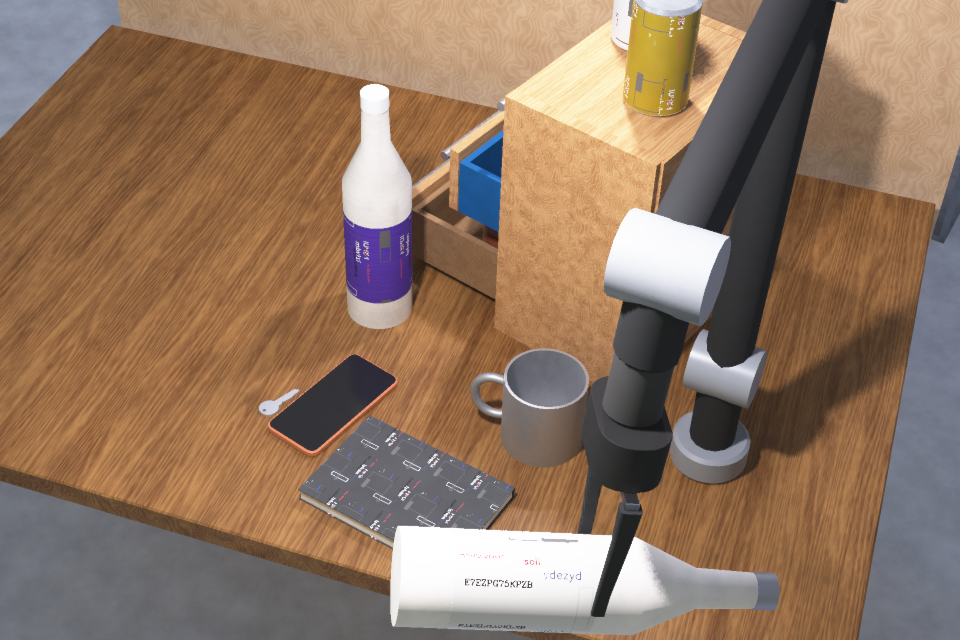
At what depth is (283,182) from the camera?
1.907m

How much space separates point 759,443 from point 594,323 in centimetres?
21.9

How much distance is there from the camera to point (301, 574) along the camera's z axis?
2323mm

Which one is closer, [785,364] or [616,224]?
[616,224]

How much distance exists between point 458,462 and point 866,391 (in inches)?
18.65

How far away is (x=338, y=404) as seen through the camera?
5.289 ft

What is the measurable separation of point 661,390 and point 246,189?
3.240 ft

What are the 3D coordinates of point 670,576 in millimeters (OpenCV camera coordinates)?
(146, 197, 1141)

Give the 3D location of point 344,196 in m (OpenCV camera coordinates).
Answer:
(-0.147, -0.134, 1.608)

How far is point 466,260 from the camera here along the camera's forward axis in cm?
172.6

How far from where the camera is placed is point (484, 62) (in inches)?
80.73

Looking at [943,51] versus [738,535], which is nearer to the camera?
[738,535]

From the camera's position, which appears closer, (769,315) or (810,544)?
(810,544)

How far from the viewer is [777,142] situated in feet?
4.274

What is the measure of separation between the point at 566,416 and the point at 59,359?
580mm

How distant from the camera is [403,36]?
206.6cm

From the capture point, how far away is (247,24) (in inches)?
84.32
